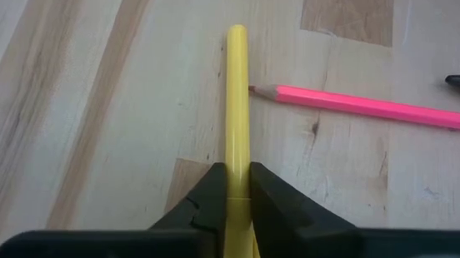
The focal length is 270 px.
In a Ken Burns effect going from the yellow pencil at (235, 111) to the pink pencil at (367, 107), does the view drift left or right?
right

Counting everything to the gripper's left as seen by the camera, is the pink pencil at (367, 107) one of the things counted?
no

